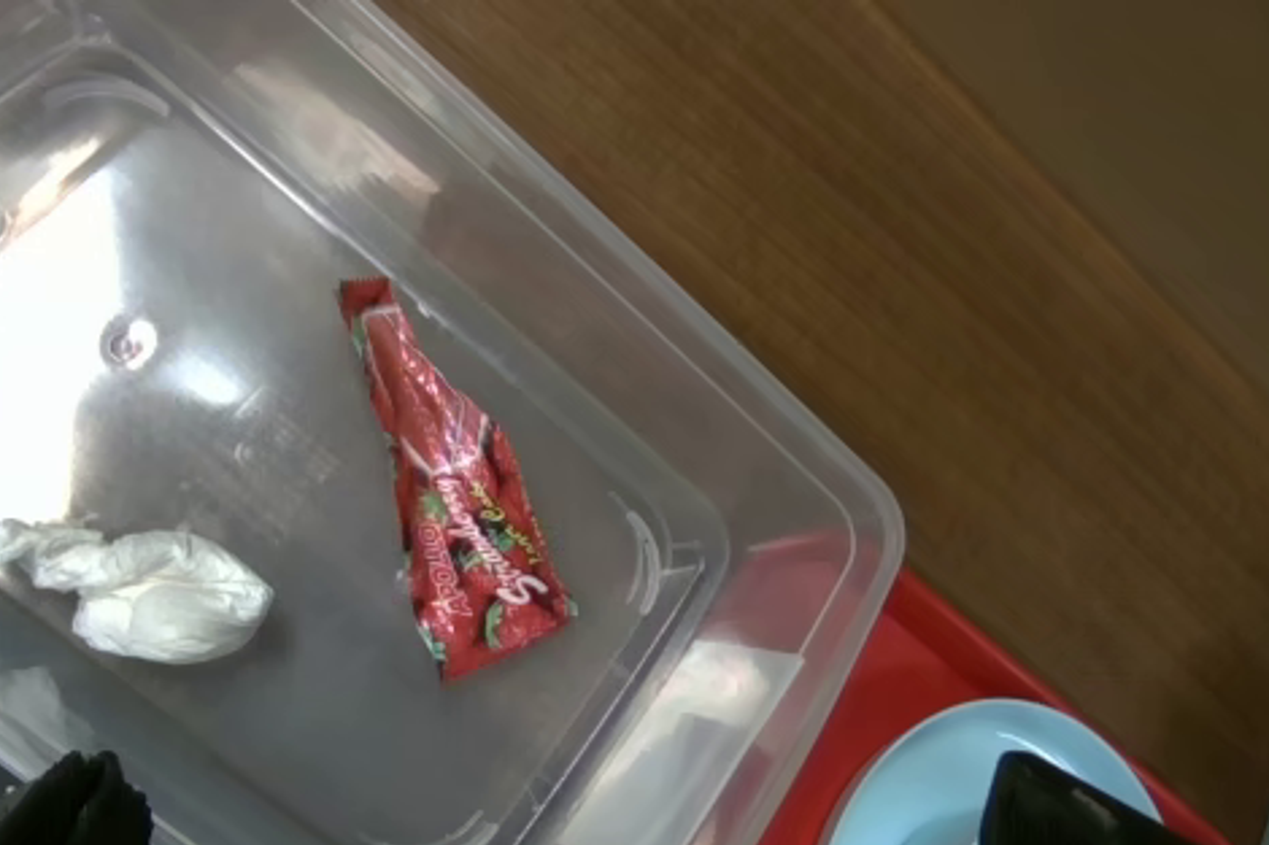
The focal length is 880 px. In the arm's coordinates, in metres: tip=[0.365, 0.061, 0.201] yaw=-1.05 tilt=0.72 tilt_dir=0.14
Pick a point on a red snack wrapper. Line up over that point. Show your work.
Red snack wrapper: at (490, 595)
Going straight down, the gripper lands at: (364, 711)
Gap right in the picture ≈ 0.038 m
Gap up in the picture ≈ 0.038 m
Picture right, in the arm's axes = (cos(yaw), sin(yaw)) = (cos(-1.05), sin(-1.05)) = (0.498, -0.867)
Picture up, in the arm's axes = (-sin(yaw), cos(yaw)) = (0.867, 0.498)
Move = gap right × picture right + gap up × picture up = 0.038 × (0.498, -0.867) + 0.038 × (0.867, 0.498) = (0.052, -0.014) m
New position = tip + move = (0.365, 0.061) + (0.052, -0.014) = (0.417, 0.047) m
Distance to move = √(0.052² + (-0.014)²) = 0.054 m
Lined up to begin with (within 0.02 m)? 0.054 ≥ 0.02, so no
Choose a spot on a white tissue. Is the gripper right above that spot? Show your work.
White tissue: at (171, 597)
Going straight down, the gripper lands at: (364, 711)
Gap right in the picture ≈ -0.059 m
Gap up in the picture ≈ 0.032 m
Picture right, in the arm's axes = (cos(yaw), sin(yaw)) = (cos(-1.05), sin(-1.05)) = (0.498, -0.867)
Picture up, in the arm's axes = (-sin(yaw), cos(yaw)) = (0.867, 0.498)
Move = gap right × picture right + gap up × picture up = -0.059 × (0.498, -0.867) + 0.032 × (0.867, 0.498) = (-0.002, 0.067) m
New position = tip + move = (0.365, 0.061) + (-0.002, 0.067) = (0.363, 0.128) m
Distance to move = √((-0.002)² + 0.067²) = 0.067 m
Lined up (within 0.02 m)? 0.067 ≥ 0.02, so no
